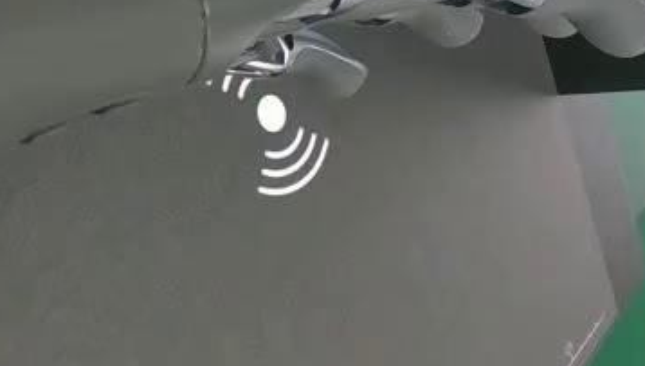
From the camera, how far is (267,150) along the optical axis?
264 millimetres

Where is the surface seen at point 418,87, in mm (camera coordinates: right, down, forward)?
(40, -39, 319)

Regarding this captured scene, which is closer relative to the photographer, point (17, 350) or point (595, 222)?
point (17, 350)

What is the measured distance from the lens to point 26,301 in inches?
8.22

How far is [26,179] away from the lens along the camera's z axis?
0.688 ft

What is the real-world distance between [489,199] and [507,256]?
3.1 cm

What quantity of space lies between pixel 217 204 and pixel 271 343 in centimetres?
5.1

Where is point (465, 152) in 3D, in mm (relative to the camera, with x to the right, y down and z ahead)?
(64, -13, 338)

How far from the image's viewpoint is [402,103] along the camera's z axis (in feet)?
1.024

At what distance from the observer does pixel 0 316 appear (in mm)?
204

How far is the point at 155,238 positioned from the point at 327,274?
2.77 inches

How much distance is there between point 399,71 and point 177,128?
0.343 feet

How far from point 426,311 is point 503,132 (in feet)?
0.311

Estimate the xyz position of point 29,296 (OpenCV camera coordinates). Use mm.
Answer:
(-72, 29, 209)

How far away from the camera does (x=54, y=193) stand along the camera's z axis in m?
0.214

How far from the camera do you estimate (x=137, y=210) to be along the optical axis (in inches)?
9.08

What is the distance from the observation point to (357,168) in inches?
11.61

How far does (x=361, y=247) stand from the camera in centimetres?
29.5

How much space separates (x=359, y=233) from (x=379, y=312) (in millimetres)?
33
